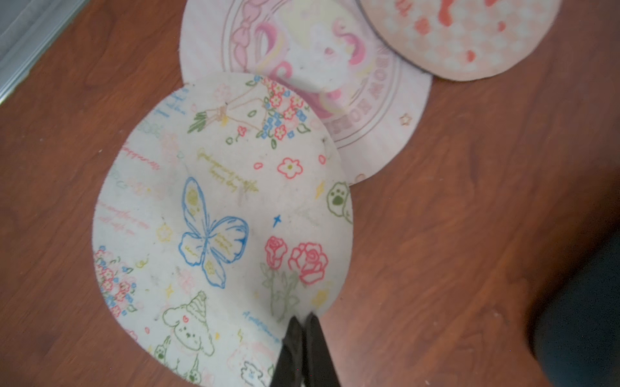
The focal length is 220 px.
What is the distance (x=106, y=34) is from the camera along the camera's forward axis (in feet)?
0.462

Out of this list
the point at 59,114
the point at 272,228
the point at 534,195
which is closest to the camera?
the point at 272,228

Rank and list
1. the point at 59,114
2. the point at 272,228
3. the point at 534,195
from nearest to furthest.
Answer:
the point at 272,228, the point at 59,114, the point at 534,195

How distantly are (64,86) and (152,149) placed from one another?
0.258 ft

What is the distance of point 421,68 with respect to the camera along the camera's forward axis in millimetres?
158

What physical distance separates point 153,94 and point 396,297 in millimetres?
217

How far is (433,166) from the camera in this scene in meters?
0.163

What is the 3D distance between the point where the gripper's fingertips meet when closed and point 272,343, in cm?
2.2

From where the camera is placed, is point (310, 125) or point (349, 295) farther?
point (349, 295)

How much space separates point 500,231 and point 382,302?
106mm

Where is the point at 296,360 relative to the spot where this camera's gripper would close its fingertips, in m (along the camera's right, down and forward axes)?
(-0.003, -0.004, -0.029)

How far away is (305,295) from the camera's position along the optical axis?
0.096 m

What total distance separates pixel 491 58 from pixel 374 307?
196mm

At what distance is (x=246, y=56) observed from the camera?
147 mm

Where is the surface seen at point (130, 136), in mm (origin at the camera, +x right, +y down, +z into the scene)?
(-104, -35, 129)

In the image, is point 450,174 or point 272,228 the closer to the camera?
point 272,228

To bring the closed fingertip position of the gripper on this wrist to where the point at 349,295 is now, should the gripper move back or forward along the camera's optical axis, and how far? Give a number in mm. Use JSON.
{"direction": "forward", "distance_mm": 64}

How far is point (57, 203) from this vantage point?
0.461ft

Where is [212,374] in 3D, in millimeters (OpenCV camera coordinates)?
(-50, 88, 116)

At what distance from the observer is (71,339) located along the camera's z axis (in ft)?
0.472

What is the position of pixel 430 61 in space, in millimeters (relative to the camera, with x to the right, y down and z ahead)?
(90, -93, 157)

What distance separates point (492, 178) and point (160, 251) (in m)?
0.236

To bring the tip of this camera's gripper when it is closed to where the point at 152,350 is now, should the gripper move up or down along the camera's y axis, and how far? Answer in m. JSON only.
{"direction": "down", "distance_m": 0.031}

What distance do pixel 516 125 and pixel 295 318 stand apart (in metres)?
0.209

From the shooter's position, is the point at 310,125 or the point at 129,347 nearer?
the point at 310,125

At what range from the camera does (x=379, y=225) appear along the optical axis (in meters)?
0.160

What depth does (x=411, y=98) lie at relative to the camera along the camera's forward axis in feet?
0.519
